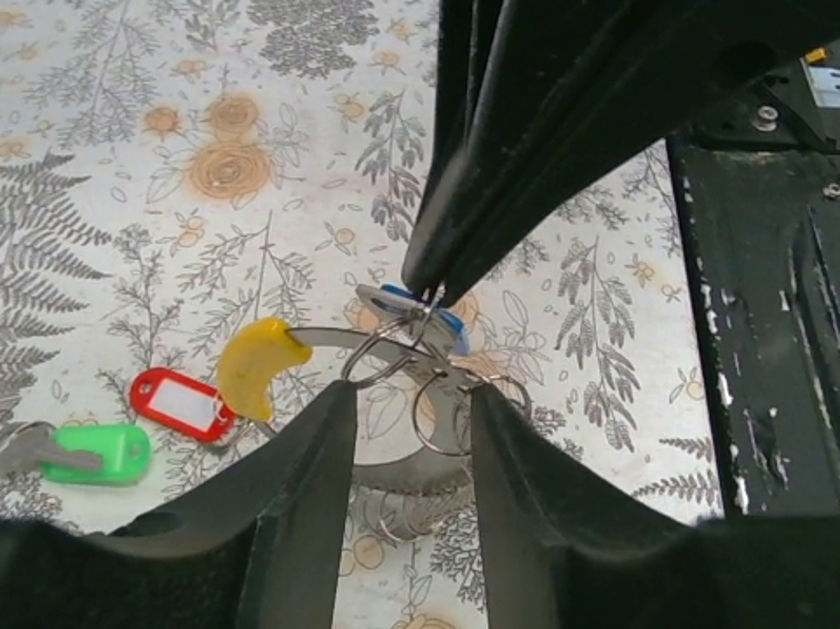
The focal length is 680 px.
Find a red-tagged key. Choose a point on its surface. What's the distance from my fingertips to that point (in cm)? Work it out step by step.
Where the fingertips would meet: at (408, 393), depth ≈ 14.9 cm
Red-tagged key: at (168, 396), depth ≈ 28.4 cm
Ahead = object depth − fingertip depth = 28.4 − 14.9 = 13.5 cm
Right of the fingertips ≈ -10.4 cm
Down from the fingertips ≈ 1.8 cm
Straight-line distance = √(ahead² + right² + down²) = √(13.5² + (-10.4)² + 1.8²) = 17.1 cm
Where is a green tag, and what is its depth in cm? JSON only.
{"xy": [121, 446], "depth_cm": 26.5}
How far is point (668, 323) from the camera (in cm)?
31.2
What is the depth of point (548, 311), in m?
0.314
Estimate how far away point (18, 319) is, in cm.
30.6
